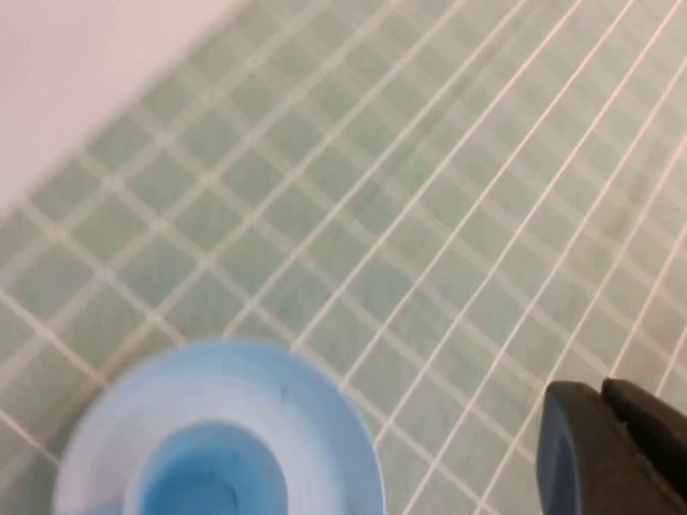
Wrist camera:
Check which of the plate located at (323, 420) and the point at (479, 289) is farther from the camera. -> The point at (479, 289) is further away.
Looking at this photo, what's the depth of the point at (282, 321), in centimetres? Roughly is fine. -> Somewhere near 46 cm.
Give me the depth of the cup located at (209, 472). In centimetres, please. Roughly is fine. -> The camera is 41 cm from the cup located at (209, 472).
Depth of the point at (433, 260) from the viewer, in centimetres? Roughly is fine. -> Maybe 52 cm.
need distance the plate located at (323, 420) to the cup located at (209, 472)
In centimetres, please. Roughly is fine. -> I get 8 cm.
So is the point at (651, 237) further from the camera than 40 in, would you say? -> No.
